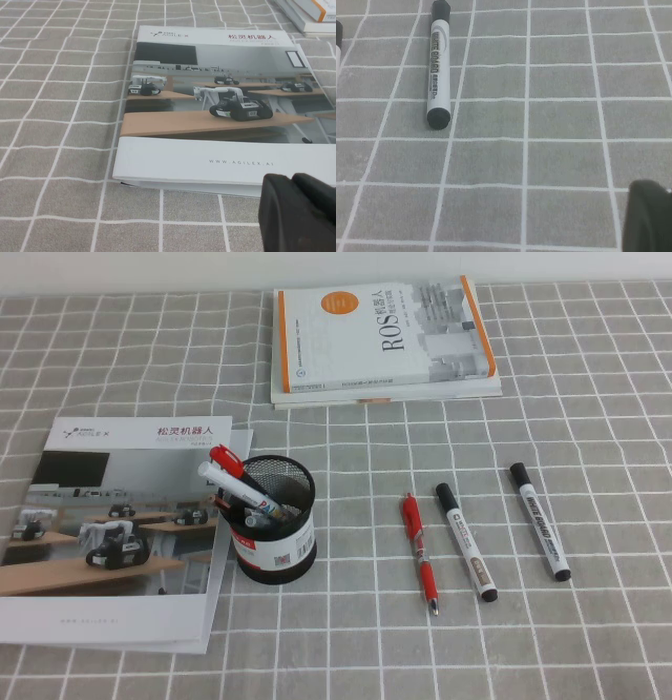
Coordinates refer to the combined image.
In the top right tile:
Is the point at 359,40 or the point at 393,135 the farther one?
the point at 359,40

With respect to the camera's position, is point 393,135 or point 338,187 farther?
point 393,135

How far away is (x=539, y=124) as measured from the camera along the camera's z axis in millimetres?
315

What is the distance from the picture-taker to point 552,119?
318 millimetres

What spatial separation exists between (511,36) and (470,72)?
0.173 feet

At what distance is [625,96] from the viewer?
33.0 cm

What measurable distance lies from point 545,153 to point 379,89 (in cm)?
13.3

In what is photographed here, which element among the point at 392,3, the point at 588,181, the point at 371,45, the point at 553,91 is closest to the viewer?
the point at 588,181

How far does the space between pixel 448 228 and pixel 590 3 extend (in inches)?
9.68

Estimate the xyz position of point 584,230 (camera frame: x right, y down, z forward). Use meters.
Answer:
(0.041, 0.054, 0.256)

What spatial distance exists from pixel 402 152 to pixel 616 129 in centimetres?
13.3

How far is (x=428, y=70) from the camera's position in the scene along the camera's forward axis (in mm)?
363

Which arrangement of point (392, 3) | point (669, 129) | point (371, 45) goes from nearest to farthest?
point (669, 129), point (371, 45), point (392, 3)

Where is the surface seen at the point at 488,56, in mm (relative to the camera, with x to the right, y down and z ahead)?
(-12, -53, 373)

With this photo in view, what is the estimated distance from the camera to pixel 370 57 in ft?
1.246

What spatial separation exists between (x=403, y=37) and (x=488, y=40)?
7.1 centimetres

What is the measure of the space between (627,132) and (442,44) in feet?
0.497

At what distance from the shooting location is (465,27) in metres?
0.405

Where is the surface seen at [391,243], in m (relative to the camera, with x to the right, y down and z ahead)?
(-0.059, 0.062, 0.255)

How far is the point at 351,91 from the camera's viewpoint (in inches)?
13.77

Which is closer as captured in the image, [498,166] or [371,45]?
[498,166]

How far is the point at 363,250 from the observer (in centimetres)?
25.2

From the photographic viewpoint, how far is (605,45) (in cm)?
37.5
